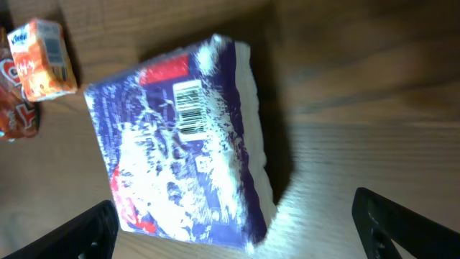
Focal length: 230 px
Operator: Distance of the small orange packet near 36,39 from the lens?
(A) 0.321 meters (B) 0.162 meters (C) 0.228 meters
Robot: C
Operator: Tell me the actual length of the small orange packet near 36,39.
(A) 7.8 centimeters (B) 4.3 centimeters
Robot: A
